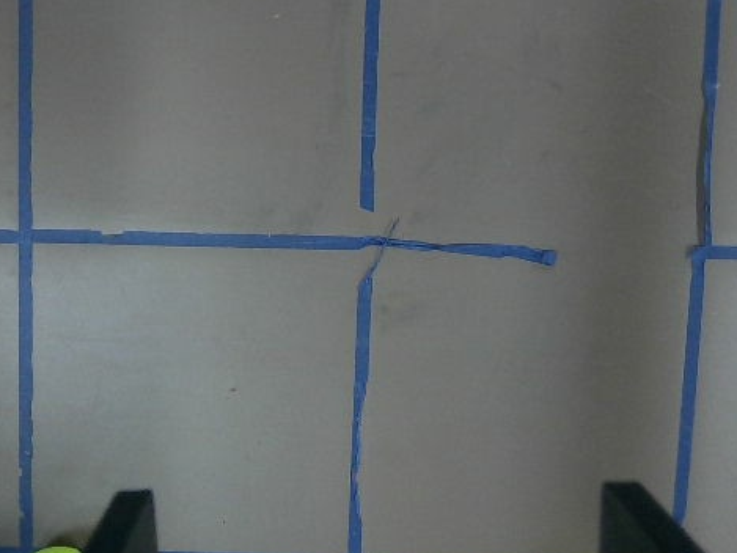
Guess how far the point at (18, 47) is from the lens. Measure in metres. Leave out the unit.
0.487

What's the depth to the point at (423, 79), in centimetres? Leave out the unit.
50.8

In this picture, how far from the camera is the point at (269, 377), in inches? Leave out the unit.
20.8

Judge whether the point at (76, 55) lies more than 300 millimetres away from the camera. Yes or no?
yes

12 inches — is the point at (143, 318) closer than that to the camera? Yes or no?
no

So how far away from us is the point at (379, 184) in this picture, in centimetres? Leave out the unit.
51.6

